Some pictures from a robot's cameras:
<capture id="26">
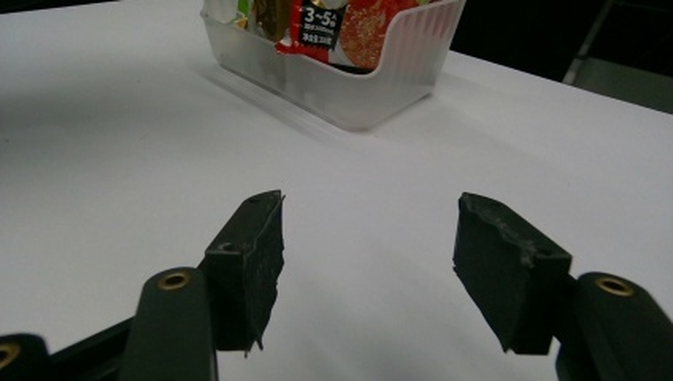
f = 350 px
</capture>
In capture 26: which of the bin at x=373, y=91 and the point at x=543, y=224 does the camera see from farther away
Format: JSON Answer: {"answer": "bin at x=373, y=91"}
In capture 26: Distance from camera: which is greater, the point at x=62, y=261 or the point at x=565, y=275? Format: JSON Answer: {"answer": "point at x=62, y=261"}
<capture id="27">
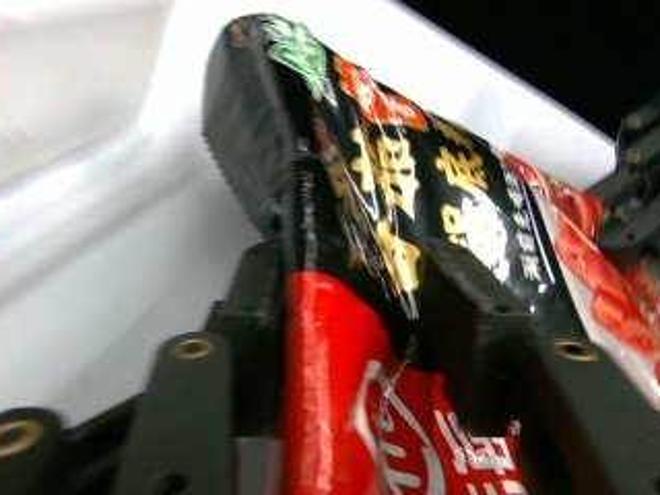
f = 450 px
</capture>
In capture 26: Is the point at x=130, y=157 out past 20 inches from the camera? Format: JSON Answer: {"answer": false}
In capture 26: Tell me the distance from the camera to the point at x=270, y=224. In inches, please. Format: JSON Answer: {"answer_in": 3.3}
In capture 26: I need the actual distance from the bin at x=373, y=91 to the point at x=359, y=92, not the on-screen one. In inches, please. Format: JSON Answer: {"answer_in": 0.4}
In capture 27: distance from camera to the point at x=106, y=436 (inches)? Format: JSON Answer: {"answer_in": 2.4}
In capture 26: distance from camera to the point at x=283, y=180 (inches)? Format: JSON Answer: {"answer_in": 9.2}
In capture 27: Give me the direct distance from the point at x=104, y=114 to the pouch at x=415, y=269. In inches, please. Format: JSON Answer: {"answer_in": 4.1}
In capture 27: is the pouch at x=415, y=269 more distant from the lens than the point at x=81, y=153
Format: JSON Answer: {"answer": false}
